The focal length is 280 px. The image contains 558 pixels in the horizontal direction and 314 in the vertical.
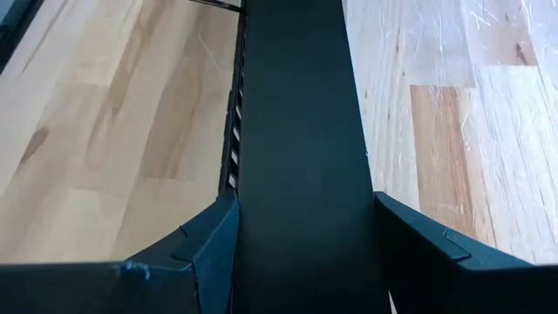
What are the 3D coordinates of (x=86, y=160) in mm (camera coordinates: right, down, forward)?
(-131, 2, 191)

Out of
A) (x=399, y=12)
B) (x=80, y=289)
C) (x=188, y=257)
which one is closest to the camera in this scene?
(x=80, y=289)

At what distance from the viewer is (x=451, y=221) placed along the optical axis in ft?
0.523

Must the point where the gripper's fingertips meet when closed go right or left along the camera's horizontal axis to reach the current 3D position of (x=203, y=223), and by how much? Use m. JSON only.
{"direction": "left", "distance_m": 0.031}

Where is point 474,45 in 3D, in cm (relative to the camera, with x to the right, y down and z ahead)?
(14.1, -8.1, 20.3)

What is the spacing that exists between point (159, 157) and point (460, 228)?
0.189 m

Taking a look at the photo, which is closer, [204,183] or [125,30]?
[204,183]

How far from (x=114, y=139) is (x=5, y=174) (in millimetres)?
76

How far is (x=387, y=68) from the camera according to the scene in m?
0.202

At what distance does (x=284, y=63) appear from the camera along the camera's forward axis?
11.9cm

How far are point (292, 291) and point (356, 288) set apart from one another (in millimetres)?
19

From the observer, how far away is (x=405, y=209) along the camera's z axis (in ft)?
0.290

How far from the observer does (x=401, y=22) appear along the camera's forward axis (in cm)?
21.7

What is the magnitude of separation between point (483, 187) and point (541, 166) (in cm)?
3.8

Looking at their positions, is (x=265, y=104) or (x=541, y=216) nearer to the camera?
(x=265, y=104)

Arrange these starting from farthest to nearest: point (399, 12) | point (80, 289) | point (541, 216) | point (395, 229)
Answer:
1. point (399, 12)
2. point (541, 216)
3. point (395, 229)
4. point (80, 289)

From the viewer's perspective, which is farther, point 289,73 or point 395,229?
point 289,73

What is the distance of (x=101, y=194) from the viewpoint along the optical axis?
0.180 m

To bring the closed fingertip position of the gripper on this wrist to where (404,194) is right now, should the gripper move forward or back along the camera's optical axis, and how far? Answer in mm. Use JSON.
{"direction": "forward", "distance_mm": 58}

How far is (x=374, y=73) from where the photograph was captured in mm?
201

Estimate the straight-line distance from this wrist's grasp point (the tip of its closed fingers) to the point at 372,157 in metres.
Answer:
0.085

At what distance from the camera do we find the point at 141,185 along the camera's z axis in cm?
18.1

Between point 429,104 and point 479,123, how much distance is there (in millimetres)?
33

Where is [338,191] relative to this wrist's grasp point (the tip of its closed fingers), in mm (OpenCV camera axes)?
(9, -7, -14)

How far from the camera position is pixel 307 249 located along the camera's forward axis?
87mm

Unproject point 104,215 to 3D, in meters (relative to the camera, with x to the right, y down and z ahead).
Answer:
(-0.110, 0.036, 0.175)
